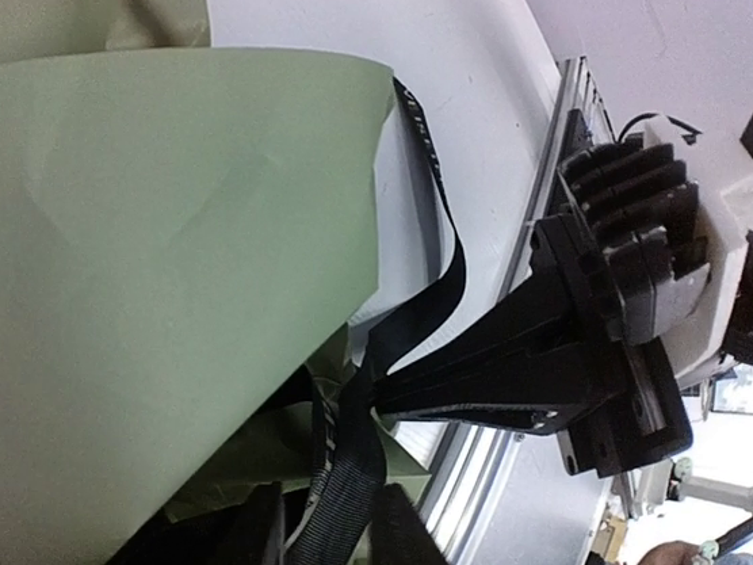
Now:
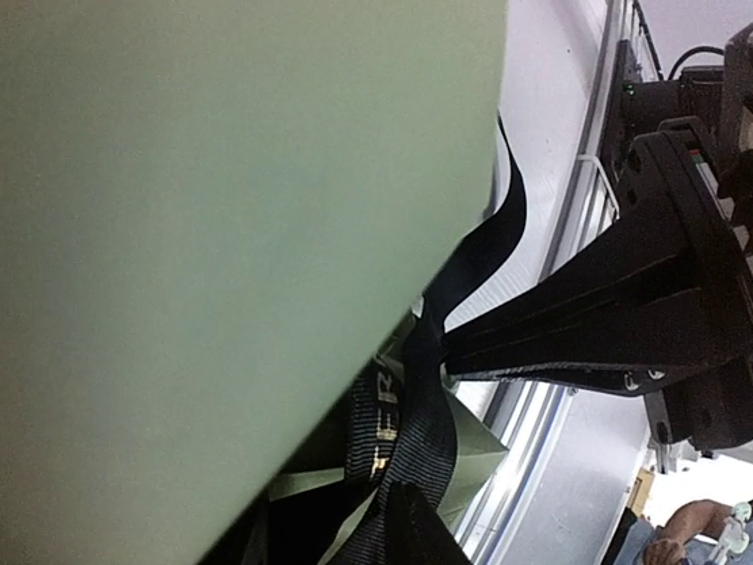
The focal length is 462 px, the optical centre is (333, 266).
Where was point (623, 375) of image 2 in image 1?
[530, 416]
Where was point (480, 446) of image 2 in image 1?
[404, 470]
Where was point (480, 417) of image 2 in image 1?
[424, 462]
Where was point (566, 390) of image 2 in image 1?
[512, 438]
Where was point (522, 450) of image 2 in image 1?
[469, 492]
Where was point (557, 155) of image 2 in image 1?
[502, 223]
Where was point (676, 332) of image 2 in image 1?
[562, 380]
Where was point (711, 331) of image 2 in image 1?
[593, 378]
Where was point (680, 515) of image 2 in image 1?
[650, 557]
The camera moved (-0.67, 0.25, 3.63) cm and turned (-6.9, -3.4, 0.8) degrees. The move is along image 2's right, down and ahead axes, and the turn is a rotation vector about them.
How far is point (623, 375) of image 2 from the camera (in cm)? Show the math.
Match in image 1: (530, 416)
Lens distortion: too large to triangulate
Estimated depth ≈ 12.9 cm
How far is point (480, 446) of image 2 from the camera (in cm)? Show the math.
Match in image 1: (404, 470)
Lens distortion: too large to triangulate
Estimated depth ≈ 12.0 cm
